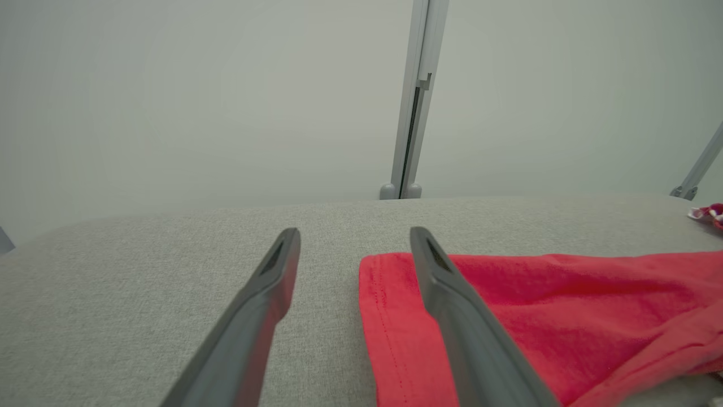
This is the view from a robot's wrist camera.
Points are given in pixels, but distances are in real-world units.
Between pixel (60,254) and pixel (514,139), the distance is 87.2 centimetres.
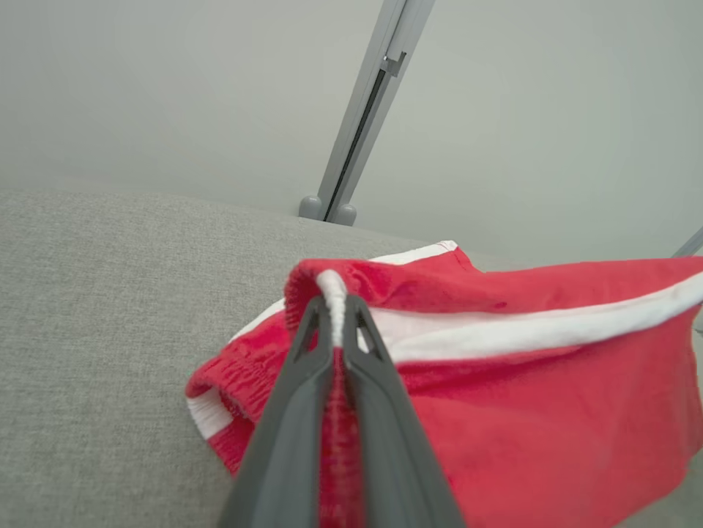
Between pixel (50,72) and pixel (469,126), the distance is 64.2 centimetres.
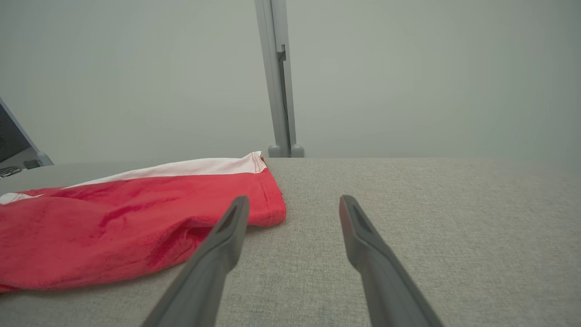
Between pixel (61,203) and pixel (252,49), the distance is 50.8 centimetres.
